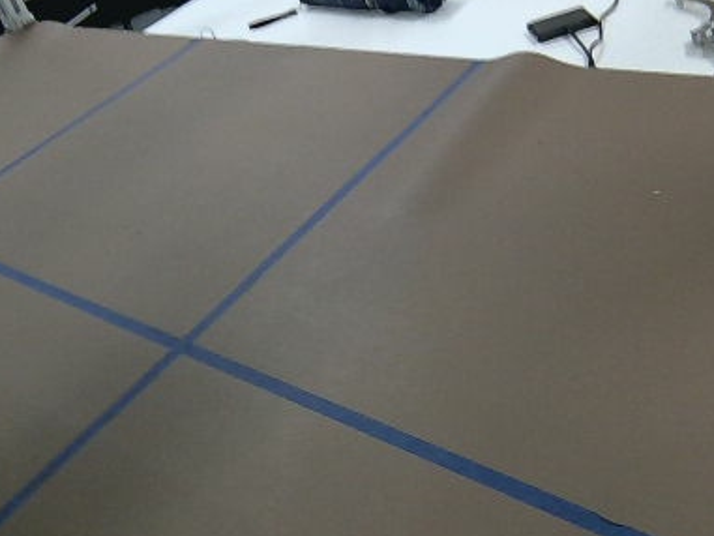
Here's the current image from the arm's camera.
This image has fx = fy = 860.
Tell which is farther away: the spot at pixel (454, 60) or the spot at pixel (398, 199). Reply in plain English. The spot at pixel (454, 60) is more distant.
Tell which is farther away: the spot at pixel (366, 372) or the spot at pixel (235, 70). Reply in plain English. The spot at pixel (235, 70) is more distant.
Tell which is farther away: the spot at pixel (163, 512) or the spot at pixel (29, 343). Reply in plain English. The spot at pixel (29, 343) is more distant.
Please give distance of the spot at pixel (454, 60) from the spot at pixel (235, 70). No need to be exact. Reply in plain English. About 258 millimeters, straight-line.
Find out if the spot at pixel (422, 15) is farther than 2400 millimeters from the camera no
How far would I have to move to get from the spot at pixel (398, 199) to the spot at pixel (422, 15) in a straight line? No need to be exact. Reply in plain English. Approximately 597 millimeters.
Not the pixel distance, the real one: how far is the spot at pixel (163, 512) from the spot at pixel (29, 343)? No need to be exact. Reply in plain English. Roughly 222 millimeters.
